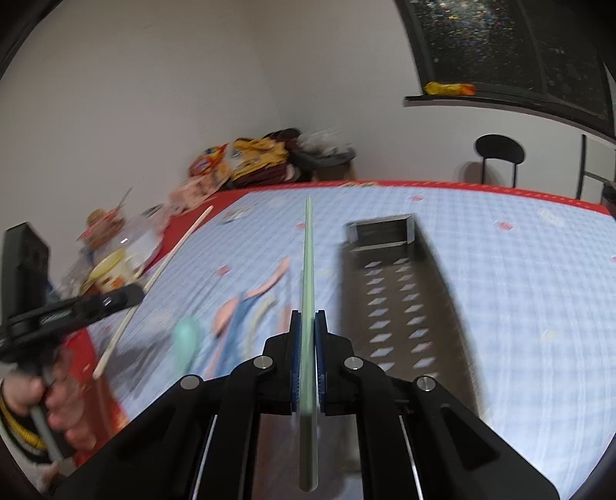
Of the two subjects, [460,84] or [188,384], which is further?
[460,84]

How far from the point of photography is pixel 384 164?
1.170m

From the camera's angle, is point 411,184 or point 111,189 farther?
point 111,189

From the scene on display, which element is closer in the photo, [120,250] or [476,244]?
[476,244]

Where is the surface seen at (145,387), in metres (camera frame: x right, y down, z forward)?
(-0.199, 0.162, 0.208)

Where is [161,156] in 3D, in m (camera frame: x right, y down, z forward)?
(-0.568, -0.392, 0.744)

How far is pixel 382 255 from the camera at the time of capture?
30.7 centimetres

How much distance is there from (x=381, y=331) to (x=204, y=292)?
263 millimetres

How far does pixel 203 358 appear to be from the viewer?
0.236 metres

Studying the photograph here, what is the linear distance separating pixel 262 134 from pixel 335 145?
455mm

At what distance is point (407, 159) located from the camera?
1086 millimetres

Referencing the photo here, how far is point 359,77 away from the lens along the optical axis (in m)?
0.936

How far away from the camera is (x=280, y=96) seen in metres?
1.185

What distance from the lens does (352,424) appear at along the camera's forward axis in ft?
0.487

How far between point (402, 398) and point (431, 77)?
53.15 inches

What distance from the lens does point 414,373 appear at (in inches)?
6.61

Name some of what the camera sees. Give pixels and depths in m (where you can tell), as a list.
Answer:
- mint spoon (185, 339): 0.268 m
- pink spoon (227, 315): 0.252 m
- pale green chopstick (308, 254)
- black chair (499, 154)
- long steel tray (400, 292): 0.247 m

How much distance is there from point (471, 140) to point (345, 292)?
113.0cm
